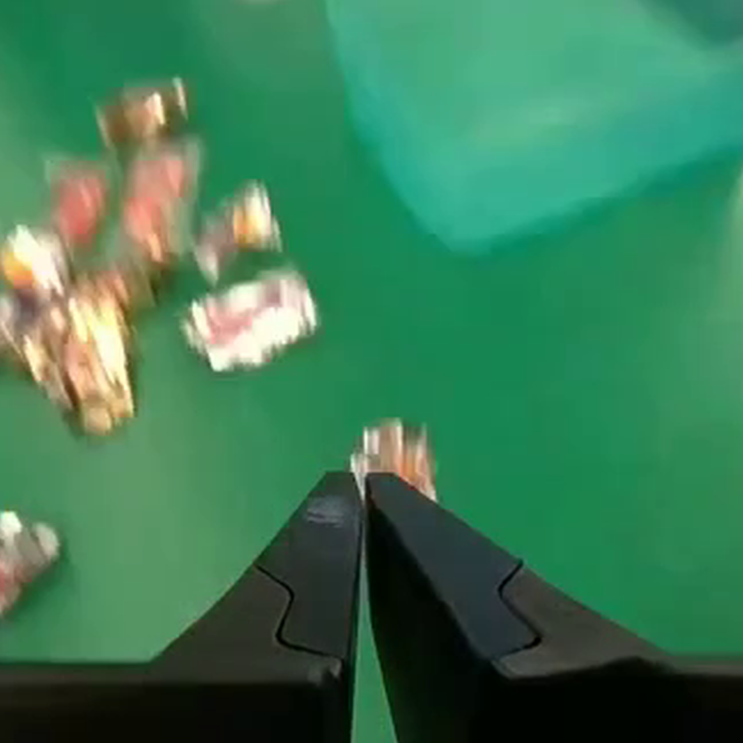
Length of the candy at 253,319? ~2.0 in.
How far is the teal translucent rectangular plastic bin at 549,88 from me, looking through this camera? ~14.3 in.
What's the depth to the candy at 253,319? ~11.9 in.
